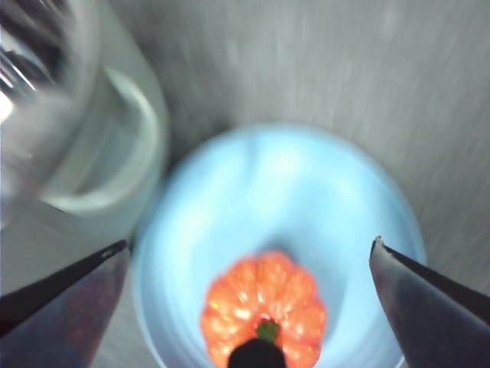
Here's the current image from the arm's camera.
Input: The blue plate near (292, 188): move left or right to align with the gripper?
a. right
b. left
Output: b
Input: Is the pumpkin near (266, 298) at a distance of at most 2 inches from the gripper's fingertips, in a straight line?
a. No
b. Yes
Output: a
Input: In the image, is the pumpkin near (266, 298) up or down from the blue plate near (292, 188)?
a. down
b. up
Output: a
